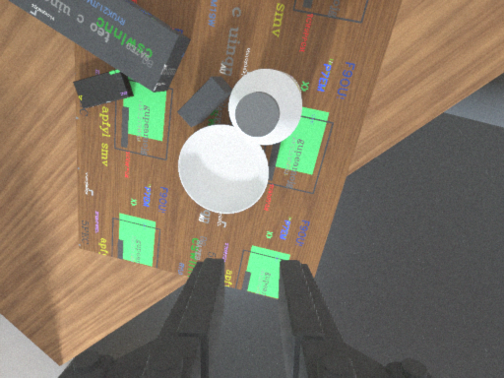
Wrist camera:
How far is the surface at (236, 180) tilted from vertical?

90 degrees.

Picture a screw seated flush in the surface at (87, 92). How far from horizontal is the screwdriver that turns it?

90 degrees.

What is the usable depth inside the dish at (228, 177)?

24 mm.

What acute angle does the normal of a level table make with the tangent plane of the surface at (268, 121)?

90 degrees.

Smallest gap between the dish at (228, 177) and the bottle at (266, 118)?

16 mm.

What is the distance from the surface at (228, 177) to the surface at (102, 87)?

191 mm.

